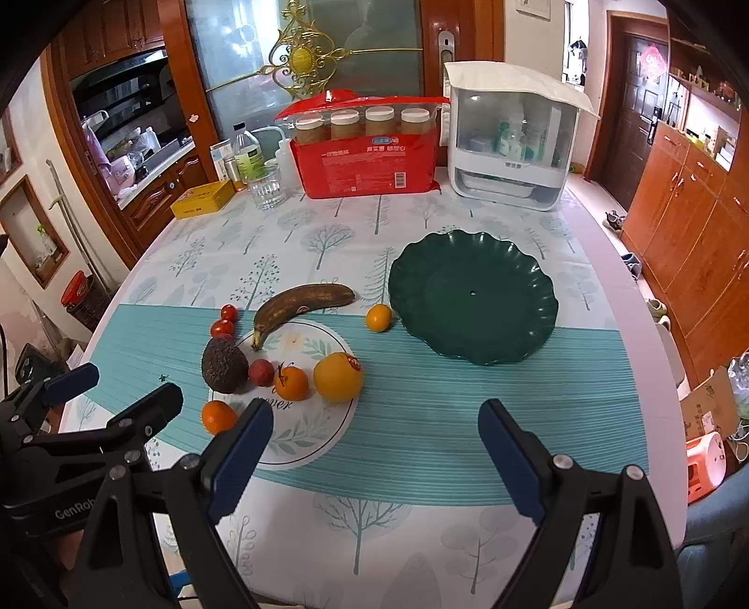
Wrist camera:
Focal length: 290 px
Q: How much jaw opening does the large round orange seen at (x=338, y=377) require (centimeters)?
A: The large round orange seen at (x=338, y=377): about 5.3 centimeters.
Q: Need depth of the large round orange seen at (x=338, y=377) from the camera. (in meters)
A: Approximately 0.285 meters.
